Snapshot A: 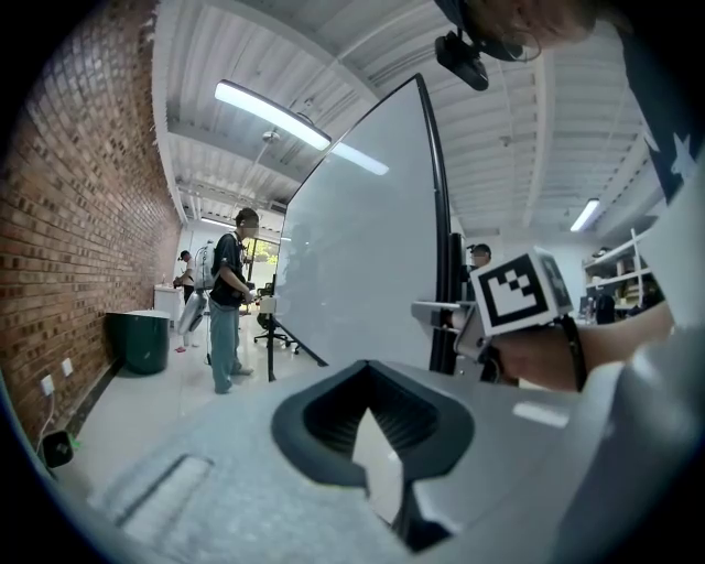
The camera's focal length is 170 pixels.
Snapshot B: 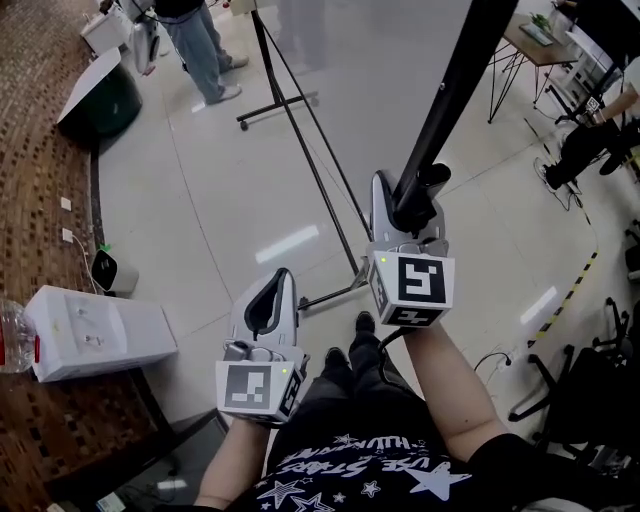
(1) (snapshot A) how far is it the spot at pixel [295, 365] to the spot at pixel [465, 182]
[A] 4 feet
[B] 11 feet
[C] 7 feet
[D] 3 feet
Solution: B
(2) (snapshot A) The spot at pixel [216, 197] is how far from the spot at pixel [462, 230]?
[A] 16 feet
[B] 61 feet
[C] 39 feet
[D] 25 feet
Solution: A
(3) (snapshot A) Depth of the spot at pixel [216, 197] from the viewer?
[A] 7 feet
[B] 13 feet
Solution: A
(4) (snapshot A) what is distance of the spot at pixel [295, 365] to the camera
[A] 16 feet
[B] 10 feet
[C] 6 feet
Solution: C
